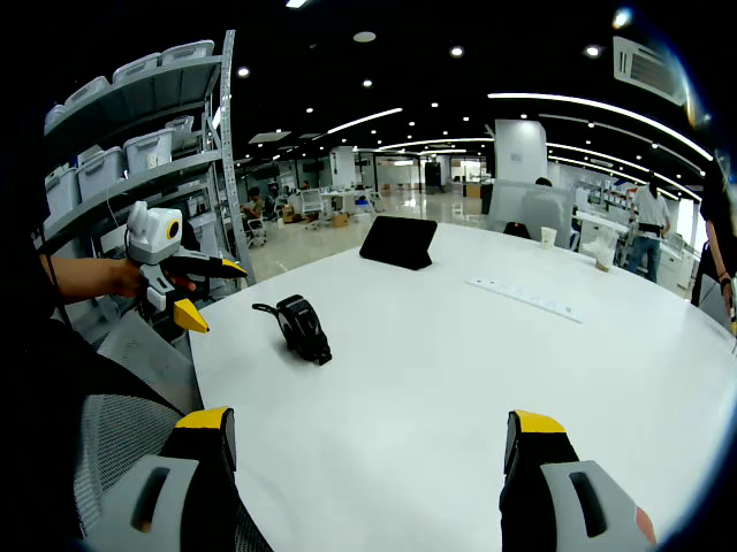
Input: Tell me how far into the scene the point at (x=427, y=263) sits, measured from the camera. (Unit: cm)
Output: About 65.7 cm.
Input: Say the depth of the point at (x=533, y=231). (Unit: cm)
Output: About 95.8 cm.
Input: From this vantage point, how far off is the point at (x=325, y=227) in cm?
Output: About 433.9 cm.
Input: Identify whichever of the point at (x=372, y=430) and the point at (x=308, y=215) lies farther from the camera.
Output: The point at (x=308, y=215).
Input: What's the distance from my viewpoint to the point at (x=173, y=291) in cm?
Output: About 22.0 cm.
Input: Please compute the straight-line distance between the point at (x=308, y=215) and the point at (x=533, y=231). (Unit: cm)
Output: About 453.8 cm.
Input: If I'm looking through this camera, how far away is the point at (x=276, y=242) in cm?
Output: About 385.9 cm.
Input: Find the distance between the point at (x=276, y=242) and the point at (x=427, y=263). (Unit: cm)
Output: About 373.9 cm.
